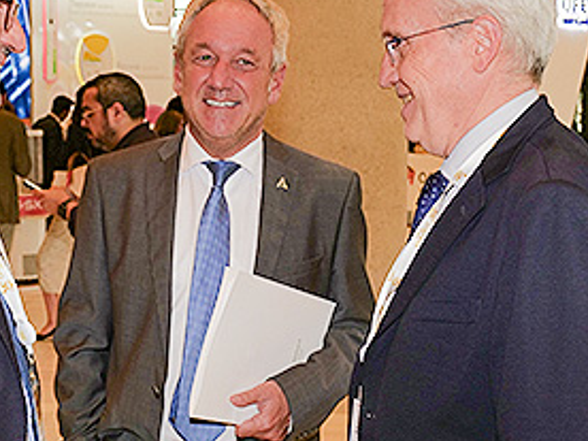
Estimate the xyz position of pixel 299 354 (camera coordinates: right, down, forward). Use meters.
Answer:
(0.01, 0.29, 2.44)

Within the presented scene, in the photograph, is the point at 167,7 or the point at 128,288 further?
the point at 167,7

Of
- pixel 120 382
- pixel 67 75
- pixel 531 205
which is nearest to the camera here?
pixel 531 205

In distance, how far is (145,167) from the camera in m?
2.57

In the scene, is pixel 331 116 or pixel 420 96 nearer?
pixel 420 96

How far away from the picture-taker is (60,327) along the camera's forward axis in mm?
2520

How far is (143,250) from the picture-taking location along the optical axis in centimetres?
246

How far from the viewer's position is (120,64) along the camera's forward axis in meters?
12.8

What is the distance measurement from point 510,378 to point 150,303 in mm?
1066

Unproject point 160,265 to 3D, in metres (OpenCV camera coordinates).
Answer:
(-0.28, 0.10, 2.44)

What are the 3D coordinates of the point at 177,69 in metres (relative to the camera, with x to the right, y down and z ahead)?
(-0.26, -0.34, 2.59)

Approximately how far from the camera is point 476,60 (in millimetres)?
1734

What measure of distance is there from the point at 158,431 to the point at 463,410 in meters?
0.92

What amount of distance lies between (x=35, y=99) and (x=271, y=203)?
9959 mm

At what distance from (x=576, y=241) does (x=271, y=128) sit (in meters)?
5.38

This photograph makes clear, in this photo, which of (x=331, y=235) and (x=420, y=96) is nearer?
(x=420, y=96)

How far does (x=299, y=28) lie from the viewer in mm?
6661

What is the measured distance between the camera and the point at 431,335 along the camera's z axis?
1.65 meters

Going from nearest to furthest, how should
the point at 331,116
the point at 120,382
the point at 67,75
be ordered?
the point at 120,382 → the point at 331,116 → the point at 67,75

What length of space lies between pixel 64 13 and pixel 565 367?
11.3 m

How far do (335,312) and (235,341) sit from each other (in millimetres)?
376

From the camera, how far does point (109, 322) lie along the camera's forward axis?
8.24 ft

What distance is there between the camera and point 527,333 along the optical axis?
5.01ft
